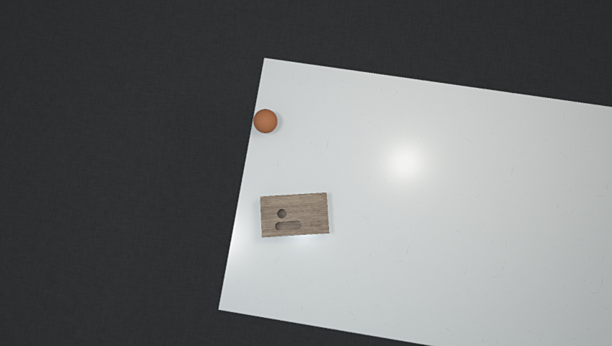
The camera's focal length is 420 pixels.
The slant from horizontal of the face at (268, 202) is 0 deg.
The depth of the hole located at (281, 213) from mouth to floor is 30 millimetres.
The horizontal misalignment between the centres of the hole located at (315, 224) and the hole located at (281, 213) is 93 millimetres.
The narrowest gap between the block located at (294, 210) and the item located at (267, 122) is 173 millimetres.
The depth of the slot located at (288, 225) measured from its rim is 30 millimetres.
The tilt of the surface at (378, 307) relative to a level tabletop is 0 deg.
